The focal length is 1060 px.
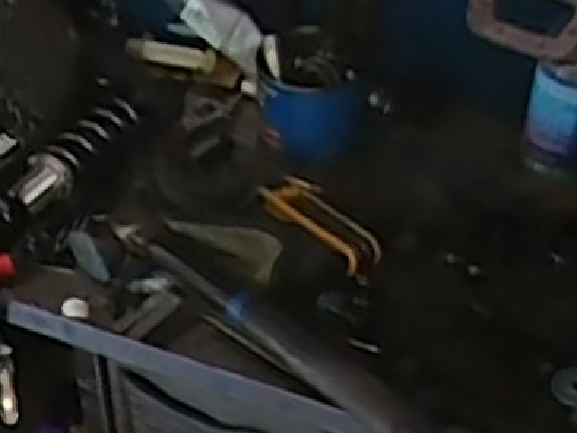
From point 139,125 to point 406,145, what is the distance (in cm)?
25.4

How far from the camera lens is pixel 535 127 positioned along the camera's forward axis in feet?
3.187

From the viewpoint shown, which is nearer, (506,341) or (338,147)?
(506,341)

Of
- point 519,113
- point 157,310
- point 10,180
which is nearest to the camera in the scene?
point 157,310

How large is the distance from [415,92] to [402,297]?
270mm

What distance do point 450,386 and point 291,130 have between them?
1.015 feet

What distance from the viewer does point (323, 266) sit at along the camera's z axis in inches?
34.90

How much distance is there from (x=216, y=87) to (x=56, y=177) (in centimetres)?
23.9

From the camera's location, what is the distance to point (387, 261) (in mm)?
902

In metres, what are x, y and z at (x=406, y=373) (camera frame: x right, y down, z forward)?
(0.084, 0.113, 0.774)

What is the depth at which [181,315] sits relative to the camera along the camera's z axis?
0.856 metres

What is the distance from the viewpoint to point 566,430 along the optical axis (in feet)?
2.471

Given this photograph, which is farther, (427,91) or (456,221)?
(427,91)

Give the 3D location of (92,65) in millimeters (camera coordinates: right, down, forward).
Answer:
(-198, -153, 1061)

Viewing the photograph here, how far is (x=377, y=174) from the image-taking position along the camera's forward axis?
37.31 inches

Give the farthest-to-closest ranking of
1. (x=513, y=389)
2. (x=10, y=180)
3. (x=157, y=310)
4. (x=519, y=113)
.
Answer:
(x=519, y=113) → (x=10, y=180) → (x=157, y=310) → (x=513, y=389)

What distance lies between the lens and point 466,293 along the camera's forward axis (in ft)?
2.880

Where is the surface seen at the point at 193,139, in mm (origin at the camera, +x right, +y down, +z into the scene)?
(-95, -76, 1056)

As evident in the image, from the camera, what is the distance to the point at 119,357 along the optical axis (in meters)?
0.836

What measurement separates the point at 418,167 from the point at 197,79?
0.931 ft

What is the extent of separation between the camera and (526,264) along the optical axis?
2.965 feet

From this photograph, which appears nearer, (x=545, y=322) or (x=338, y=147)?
(x=545, y=322)

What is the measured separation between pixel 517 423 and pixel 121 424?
0.348 m
